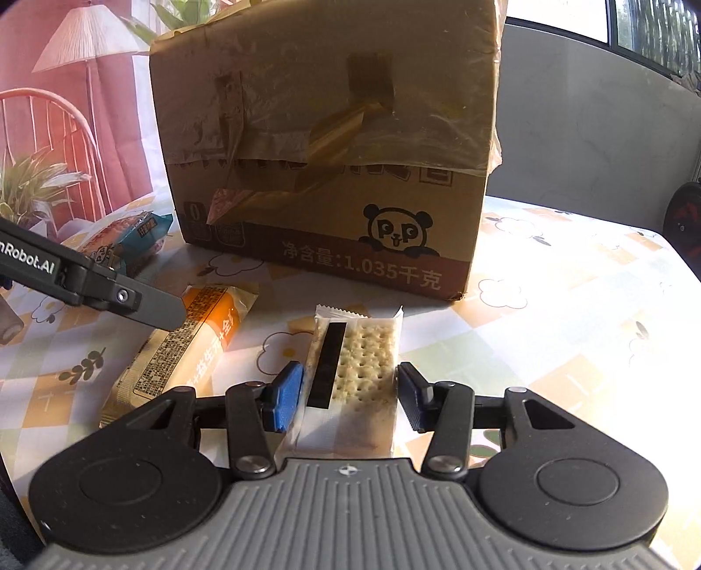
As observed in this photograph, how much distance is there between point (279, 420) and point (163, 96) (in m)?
0.291

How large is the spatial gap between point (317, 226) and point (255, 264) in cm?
7.9

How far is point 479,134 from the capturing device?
0.156 metres

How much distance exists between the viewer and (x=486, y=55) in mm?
127

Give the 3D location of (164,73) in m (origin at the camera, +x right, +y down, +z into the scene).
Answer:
(-0.163, -0.191, 0.207)

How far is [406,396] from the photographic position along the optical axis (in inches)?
4.21

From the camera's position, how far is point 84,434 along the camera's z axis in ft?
0.439

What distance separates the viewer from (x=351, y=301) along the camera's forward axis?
0.770ft

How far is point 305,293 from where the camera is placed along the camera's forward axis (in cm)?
24.4

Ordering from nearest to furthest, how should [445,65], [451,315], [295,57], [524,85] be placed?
[445,65]
[295,57]
[451,315]
[524,85]

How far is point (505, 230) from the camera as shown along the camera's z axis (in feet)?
1.057

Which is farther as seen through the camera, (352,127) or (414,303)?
(414,303)

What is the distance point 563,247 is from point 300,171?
0.273 metres

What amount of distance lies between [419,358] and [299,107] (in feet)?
0.572

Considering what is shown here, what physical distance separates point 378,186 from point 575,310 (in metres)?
0.177

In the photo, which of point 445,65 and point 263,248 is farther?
point 263,248

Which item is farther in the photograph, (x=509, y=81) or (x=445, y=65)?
(x=509, y=81)

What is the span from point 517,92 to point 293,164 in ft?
4.508

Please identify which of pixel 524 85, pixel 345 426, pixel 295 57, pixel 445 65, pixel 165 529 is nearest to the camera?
pixel 165 529

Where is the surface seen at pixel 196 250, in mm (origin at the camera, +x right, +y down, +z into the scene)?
(-159, -42, 314)

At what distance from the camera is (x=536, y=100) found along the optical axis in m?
1.056

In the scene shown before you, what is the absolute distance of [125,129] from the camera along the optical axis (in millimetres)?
473

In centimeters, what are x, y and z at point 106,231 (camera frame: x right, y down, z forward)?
(-26.1, -6.4, 27.8)
